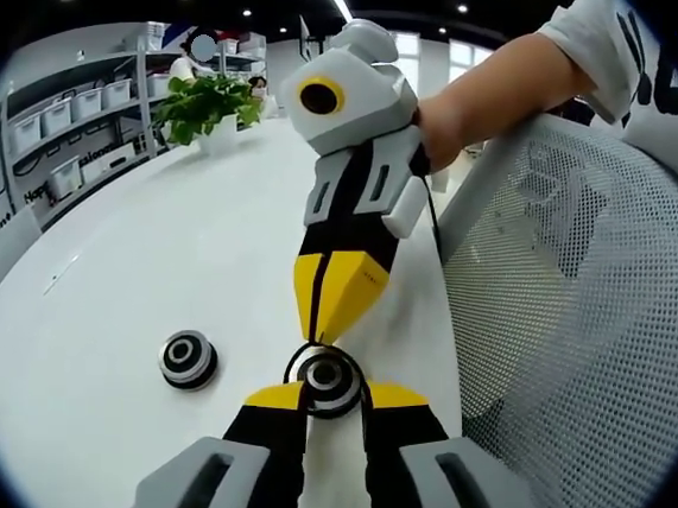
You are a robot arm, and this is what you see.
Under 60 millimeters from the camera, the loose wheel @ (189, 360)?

No

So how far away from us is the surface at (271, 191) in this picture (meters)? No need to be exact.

0.39

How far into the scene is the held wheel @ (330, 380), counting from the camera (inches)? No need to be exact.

5

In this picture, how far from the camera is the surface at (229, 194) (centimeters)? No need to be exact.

40

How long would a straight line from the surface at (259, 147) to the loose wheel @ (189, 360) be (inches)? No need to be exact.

29

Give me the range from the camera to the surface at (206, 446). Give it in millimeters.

46

